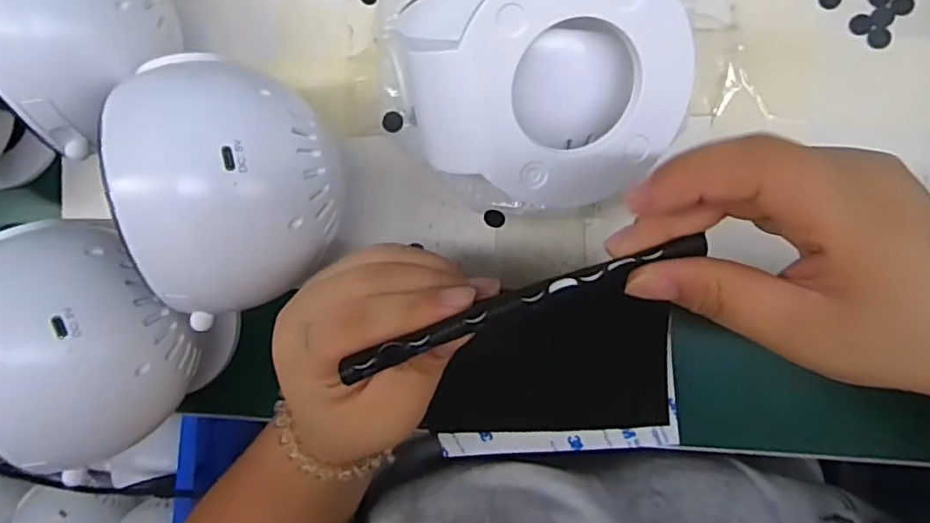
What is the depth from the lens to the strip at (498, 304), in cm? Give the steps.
Opposite edges: (339, 371), (704, 235)
Physical span parallel to the image plane ≈ 12.3 cm
Span in the image = √((704 - 339)² + (371 - 235)²) = 390 px
Focal length ≈ 610 px
Distance from the camera = focal length · physical span / span in the image = 610 · 12.3 / 390 = 19.2 cm
